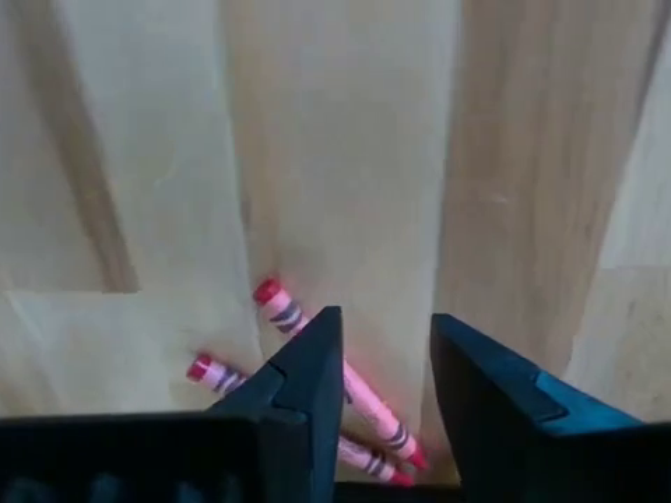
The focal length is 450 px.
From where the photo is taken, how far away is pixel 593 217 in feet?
0.369

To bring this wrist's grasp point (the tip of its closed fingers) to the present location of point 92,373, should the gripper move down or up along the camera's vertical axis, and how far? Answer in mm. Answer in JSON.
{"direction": "down", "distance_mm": 24}

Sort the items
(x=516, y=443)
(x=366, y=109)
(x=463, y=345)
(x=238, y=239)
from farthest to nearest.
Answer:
(x=238, y=239), (x=366, y=109), (x=463, y=345), (x=516, y=443)

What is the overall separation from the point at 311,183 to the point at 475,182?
0.135ft

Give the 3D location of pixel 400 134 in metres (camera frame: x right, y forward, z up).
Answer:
(0.016, 0.108, 0.028)

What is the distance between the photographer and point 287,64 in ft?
0.337

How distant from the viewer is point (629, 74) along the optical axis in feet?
0.314

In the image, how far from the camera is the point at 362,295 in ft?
0.432

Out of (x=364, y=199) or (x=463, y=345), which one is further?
(x=364, y=199)

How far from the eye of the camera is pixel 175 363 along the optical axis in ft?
0.501

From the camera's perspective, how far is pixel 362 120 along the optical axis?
0.351ft

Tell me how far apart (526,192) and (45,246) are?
0.443 ft

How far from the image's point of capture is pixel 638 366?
13.2 centimetres

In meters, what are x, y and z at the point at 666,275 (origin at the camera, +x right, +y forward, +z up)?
(0.088, 0.117, -0.007)

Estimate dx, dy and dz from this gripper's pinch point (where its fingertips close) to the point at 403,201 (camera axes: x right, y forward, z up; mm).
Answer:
(2, 8, 32)

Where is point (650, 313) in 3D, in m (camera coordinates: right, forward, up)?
(0.088, 0.123, -0.017)

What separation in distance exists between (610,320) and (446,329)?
2.52 inches

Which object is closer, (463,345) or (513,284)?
(463,345)

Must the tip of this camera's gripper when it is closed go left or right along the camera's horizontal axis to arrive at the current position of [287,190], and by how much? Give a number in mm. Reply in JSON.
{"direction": "left", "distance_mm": 27}

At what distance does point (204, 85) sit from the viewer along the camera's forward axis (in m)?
0.107

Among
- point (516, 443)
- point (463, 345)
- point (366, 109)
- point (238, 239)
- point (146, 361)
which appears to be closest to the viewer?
point (516, 443)

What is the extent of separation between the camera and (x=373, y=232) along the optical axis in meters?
0.121

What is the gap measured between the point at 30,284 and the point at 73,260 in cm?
2.0

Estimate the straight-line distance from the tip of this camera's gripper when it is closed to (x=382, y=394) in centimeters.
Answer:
5.0

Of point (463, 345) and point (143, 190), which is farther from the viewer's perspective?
point (143, 190)

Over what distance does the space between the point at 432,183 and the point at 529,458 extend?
70mm

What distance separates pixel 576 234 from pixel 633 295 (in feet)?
0.086
